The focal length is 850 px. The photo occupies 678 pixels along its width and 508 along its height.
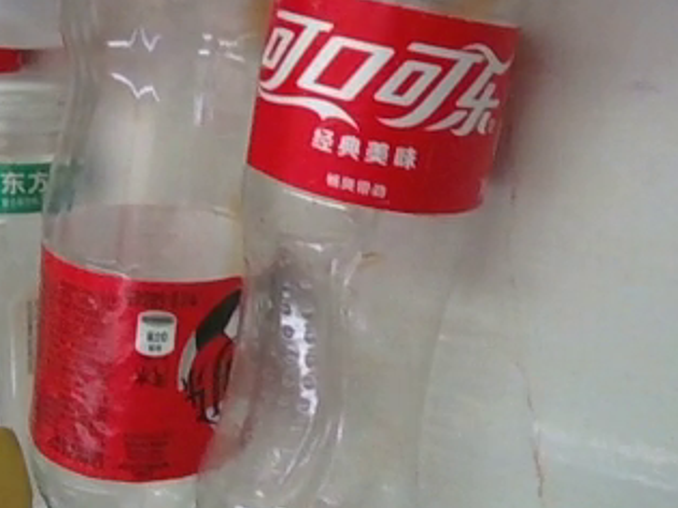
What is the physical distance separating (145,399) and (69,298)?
0.117ft

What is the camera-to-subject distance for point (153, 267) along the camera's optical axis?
9.54 inches

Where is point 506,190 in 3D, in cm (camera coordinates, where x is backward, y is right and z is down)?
(-22.7, 4.6, -1.7)

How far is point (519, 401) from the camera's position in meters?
0.234

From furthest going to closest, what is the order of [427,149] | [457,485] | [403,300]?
[457,485]
[403,300]
[427,149]

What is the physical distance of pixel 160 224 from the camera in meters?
0.243

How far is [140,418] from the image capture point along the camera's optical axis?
254mm

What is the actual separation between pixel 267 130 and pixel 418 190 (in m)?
0.038

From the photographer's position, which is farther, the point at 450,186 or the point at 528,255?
the point at 528,255

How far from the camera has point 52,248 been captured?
0.252 meters

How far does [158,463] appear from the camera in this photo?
10.25 inches

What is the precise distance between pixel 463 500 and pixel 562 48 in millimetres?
133

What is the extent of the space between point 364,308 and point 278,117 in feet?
0.164

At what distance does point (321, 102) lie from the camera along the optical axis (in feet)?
0.611

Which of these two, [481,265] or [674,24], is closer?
[674,24]

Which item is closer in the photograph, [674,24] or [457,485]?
[674,24]

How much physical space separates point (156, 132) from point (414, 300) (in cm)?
8.9

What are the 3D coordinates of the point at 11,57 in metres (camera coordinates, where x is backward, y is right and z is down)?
(-0.340, -0.129, -0.078)

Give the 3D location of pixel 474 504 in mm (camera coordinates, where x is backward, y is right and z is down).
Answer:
(-250, 40, 72)

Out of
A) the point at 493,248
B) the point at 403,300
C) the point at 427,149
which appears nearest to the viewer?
the point at 427,149

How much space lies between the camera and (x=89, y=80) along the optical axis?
0.794 feet

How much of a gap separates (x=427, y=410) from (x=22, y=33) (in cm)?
19.9

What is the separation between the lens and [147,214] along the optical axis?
0.796ft
